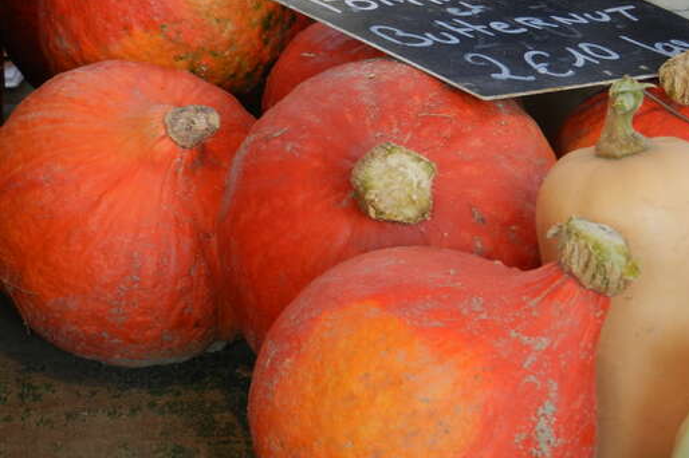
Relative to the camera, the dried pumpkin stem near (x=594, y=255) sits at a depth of 0.70m.
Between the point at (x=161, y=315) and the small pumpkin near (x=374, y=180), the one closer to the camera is the small pumpkin near (x=374, y=180).
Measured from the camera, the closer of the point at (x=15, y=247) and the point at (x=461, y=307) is the point at (x=461, y=307).
